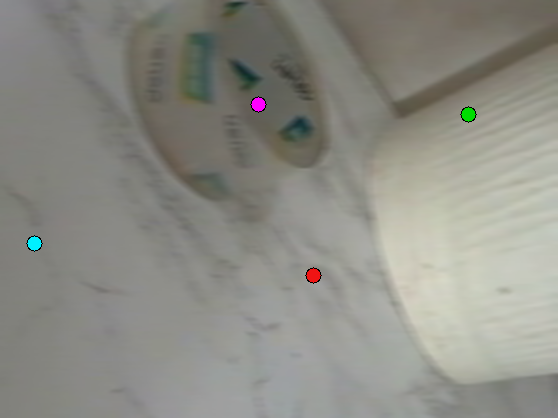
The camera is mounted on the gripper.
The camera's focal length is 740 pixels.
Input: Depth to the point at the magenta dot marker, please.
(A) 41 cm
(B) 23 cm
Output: A
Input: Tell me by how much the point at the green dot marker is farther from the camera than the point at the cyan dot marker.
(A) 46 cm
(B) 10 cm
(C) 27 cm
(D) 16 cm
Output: C
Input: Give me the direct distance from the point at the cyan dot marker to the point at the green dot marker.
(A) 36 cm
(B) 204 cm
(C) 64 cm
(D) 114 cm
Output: A
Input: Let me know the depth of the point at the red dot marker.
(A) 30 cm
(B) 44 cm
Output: B
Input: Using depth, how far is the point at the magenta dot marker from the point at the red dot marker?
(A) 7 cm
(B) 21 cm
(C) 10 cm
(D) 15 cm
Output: C
